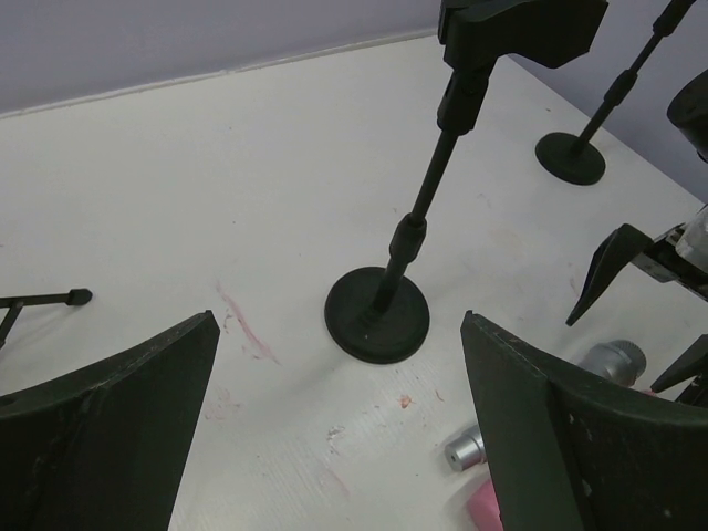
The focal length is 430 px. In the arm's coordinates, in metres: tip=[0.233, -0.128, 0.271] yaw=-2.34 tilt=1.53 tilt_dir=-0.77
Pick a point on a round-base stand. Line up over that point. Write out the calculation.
Round-base stand: pixel (379, 337)
Going straight down, the gripper lands at: (298, 484)
Offset right in the image ≈ 0.067 m
Offset up in the image ≈ 0.132 m
Image right, in the arm's axes = (cos(yaw), sin(yaw)) = (cos(-2.34), sin(-2.34)) = (-0.696, -0.718)
Image up, in the arm's axes = (-sin(yaw), cos(yaw)) = (0.718, -0.696)
Move = offset right * image right + offset up * image up = 0.067 * (-0.696, -0.718) + 0.132 * (0.718, -0.696) = (0.048, -0.140) m
New position = tip + move = (0.233, -0.128) + (0.048, -0.140) = (0.281, -0.268) m
Distance to move = sqrt(0.048^2 + (-0.140)^2) = 0.148 m
Lined up to begin with (within 0.02 m)? 0.148 >= 0.02, so no
